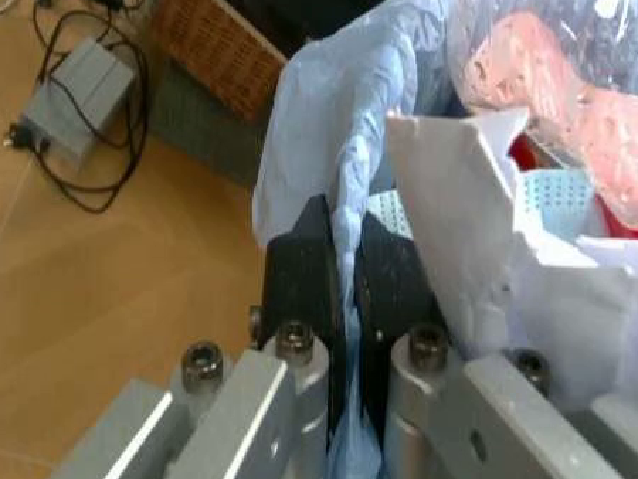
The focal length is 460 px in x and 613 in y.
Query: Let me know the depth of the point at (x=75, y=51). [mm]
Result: 1009 mm
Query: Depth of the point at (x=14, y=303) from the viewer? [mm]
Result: 771 mm
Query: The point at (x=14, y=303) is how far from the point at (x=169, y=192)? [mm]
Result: 367 mm
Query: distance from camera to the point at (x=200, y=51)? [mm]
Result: 1022 mm
